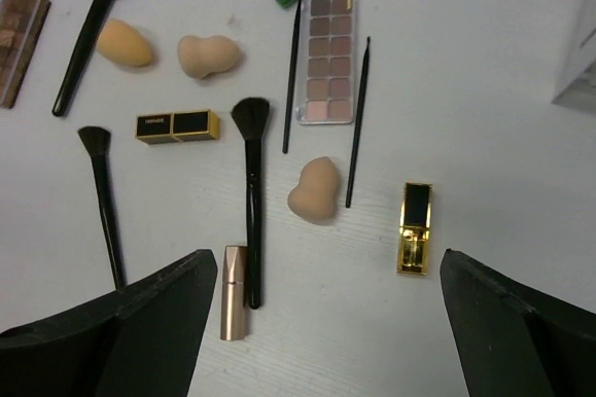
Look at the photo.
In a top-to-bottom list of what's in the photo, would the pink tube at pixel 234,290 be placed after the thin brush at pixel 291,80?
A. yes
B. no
A
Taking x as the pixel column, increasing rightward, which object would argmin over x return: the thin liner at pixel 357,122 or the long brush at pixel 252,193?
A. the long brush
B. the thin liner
A
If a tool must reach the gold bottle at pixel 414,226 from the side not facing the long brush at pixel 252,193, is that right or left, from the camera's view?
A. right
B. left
A
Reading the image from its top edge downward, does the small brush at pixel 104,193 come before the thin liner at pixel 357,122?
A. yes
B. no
B
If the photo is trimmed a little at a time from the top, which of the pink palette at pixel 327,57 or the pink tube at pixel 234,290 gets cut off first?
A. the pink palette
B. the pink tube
A
